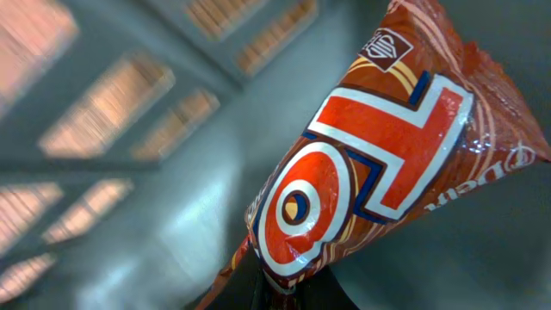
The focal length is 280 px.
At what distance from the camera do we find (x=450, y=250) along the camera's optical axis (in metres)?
0.094

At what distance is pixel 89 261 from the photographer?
10.0cm

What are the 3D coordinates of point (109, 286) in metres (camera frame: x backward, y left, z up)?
(-0.103, 0.062, -0.048)

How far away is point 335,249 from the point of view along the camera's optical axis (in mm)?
62

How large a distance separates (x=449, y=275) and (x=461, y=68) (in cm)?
7.1

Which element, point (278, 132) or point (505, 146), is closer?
point (505, 146)

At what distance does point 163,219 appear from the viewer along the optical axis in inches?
3.83

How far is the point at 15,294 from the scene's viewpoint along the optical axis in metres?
0.092

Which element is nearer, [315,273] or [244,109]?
[315,273]

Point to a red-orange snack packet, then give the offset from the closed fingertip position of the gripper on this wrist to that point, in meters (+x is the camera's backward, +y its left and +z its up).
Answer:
[370,164], offset (0.037, -0.020, 0.032)

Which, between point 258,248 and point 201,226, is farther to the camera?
point 201,226

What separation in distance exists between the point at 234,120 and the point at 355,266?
6.5 centimetres

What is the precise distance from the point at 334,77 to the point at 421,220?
56mm

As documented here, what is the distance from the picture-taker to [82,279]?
10.2 cm

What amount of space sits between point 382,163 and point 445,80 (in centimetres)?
2.1

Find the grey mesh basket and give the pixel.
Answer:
(104, 129)

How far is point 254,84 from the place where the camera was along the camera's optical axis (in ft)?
0.283

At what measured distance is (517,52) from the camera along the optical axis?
8.7 cm

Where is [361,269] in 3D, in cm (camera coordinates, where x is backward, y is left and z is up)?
(-9.7, -2.9, -4.0)
